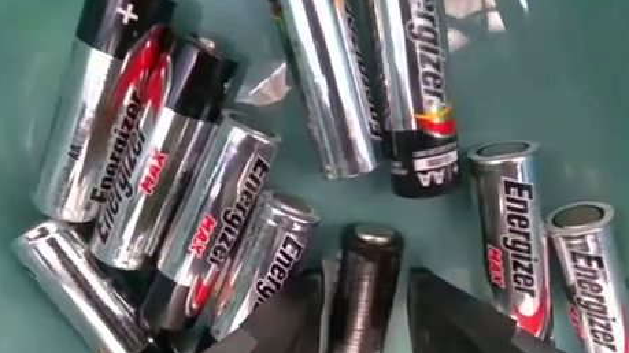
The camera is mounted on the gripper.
> Does the silvery battery at (503,160) sit on the left-hand side of the gripper in this picture? Reply YES or NO.
NO.
> Is moving up or moving down in the wrist cam view what aims the gripper at the silvery battery at (503,160)?
Up.
> camera to the silver-and-black battery at (192,73) distance pls
Approximately 0.081 meters.
